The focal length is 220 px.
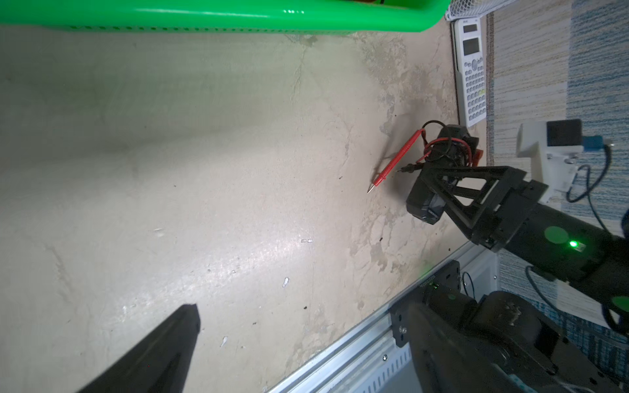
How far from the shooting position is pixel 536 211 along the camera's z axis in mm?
213

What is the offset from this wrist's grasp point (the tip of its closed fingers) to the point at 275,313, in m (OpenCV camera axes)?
(-0.032, 0.079, 0.150)

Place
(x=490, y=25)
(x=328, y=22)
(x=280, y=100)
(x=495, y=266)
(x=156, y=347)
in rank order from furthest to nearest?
(x=495, y=266) → (x=490, y=25) → (x=280, y=100) → (x=328, y=22) → (x=156, y=347)

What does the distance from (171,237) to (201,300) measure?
0.063 metres

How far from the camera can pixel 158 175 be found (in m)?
0.178

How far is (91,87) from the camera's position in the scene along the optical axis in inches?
6.04

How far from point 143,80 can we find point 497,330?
18.40 inches

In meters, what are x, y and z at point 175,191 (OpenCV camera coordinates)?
(-0.108, 0.001, 0.185)

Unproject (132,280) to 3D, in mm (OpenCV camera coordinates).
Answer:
(-137, 67, 176)

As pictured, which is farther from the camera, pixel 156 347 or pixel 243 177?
pixel 243 177

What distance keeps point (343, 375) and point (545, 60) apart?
0.633m

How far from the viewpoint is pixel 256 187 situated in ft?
0.724

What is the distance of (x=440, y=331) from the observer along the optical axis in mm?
75

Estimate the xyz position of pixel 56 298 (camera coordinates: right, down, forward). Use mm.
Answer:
(-174, 72, 154)

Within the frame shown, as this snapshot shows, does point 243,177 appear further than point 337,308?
No

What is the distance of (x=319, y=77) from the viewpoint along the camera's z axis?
0.247 meters

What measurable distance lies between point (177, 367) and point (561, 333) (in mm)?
437

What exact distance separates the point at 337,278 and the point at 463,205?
0.171 metres

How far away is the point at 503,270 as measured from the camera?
1.792 feet

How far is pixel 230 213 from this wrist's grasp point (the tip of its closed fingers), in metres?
0.138

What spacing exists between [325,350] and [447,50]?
476 millimetres

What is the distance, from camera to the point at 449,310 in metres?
0.353

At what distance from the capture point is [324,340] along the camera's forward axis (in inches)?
11.27

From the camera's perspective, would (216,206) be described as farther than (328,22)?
Yes

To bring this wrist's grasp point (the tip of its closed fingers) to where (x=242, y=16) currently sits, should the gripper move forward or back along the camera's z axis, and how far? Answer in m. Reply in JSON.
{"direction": "forward", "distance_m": 0.018}

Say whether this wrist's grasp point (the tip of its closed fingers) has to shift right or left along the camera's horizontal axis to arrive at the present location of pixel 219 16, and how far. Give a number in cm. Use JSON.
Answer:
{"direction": "left", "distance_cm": 4.2}

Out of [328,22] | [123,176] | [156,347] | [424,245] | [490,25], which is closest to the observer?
[156,347]
